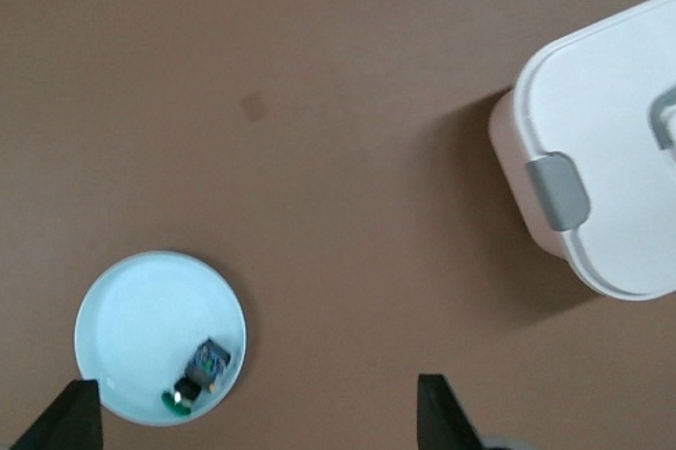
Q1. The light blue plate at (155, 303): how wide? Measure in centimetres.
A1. 18.3 cm.

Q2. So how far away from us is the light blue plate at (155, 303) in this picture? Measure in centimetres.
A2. 59.2 cm.

